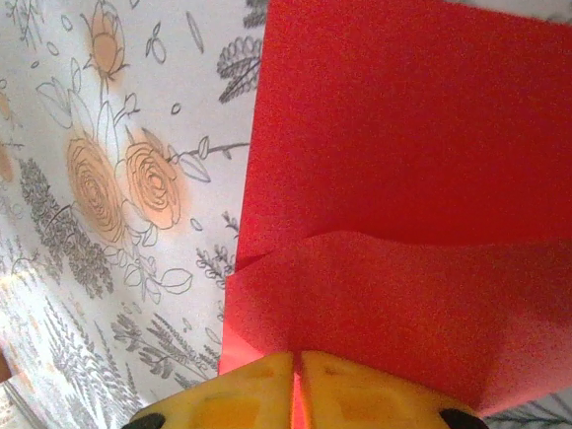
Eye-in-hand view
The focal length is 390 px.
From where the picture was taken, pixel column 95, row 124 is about 124 mm away.
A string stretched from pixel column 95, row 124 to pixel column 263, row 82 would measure 76 mm.
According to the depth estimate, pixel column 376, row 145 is 62 mm from the camera.
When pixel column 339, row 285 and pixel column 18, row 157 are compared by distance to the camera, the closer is pixel column 339, row 285.
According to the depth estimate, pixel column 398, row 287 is 67 mm from the camera.
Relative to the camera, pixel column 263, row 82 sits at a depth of 72 mm.
